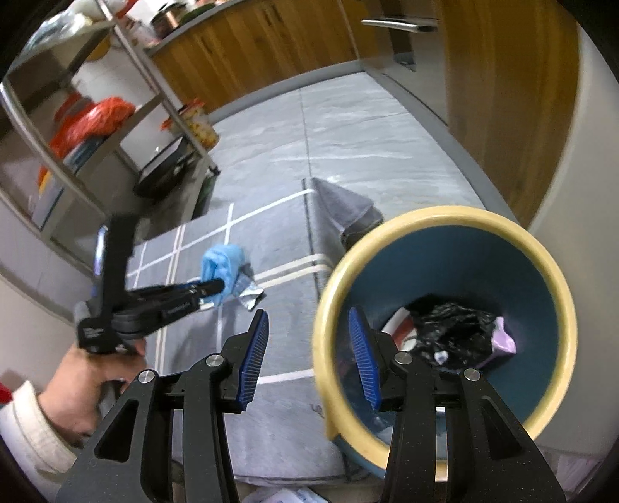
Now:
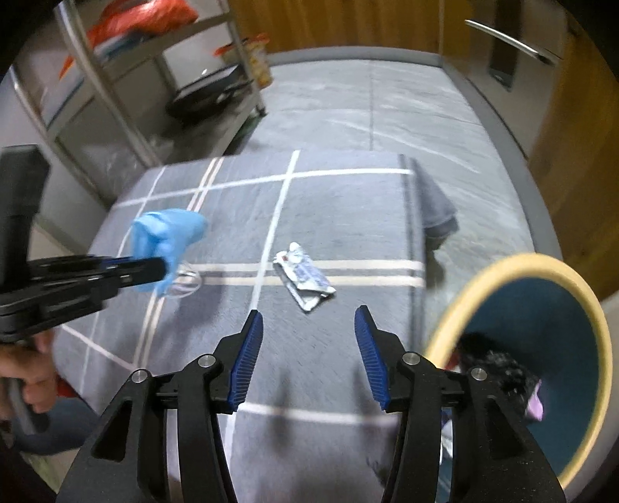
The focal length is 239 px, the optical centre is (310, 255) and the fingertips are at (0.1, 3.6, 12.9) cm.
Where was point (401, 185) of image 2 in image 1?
[303, 203]
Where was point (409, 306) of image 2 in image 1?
[314, 286]
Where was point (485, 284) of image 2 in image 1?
[361, 248]
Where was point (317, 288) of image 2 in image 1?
[251, 292]
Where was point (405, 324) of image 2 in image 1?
[314, 300]
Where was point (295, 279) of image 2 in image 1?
[239, 292]
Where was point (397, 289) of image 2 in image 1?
[305, 277]
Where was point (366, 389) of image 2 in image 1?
[299, 351]
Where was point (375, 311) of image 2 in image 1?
[291, 296]
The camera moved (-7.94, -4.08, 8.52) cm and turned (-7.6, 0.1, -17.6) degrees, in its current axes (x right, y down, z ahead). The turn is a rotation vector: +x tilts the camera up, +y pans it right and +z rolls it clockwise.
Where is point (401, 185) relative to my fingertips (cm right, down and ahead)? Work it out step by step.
Same point in image 1: (303, 203)
Lens distortion: too large to triangulate
Estimated depth ≈ 23.6 cm
Right of the camera ≈ 9.8 cm
Down from the camera ≈ -7.6 cm
Offset = (right, down, depth) − fingertips = (9.8, -7.6, 23.6) − (0.1, 3.6, 12.9) = (9.7, -11.2, 10.7) cm
Between the fingers? no
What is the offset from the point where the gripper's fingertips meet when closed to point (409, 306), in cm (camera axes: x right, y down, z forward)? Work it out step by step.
Same point in image 1: (314, 286)
Lens distortion: too large to triangulate
Estimated depth ≈ 17.7 cm
Right of the camera ≈ 7.9 cm
Down from the camera ≈ 4.1 cm
Offset = (right, down, depth) − fingertips = (7.9, 4.1, 17.7) − (0.1, 3.6, 12.9) = (7.8, 0.5, 4.8) cm
Between the fingers? no
